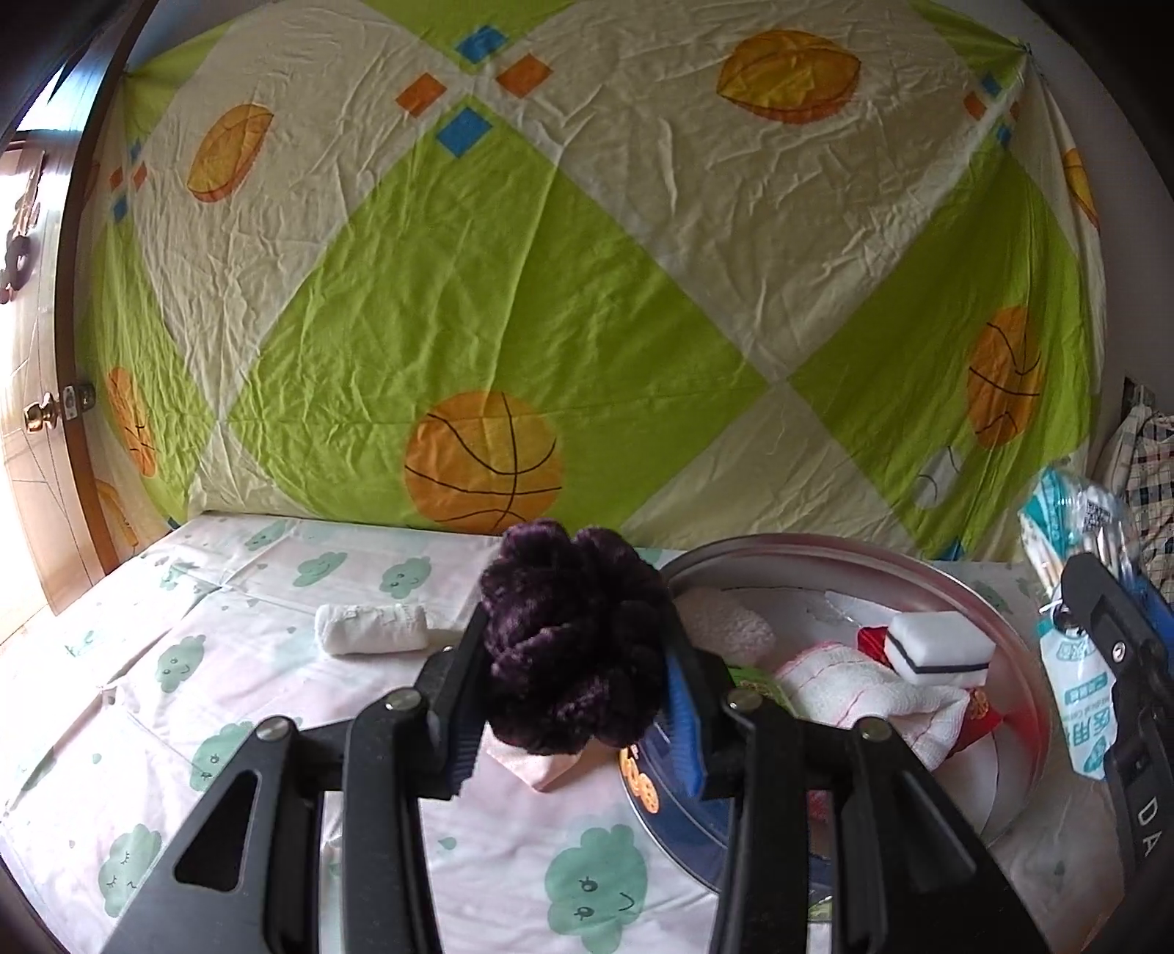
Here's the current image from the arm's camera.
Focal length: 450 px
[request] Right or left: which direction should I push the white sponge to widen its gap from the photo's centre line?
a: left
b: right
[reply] b
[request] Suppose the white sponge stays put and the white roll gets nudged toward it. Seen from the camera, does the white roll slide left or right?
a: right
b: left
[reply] a
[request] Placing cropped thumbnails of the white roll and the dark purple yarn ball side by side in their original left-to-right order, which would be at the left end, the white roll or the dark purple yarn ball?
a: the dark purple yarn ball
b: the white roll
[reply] b
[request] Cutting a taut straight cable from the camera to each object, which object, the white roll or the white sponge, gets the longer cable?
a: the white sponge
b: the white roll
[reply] b
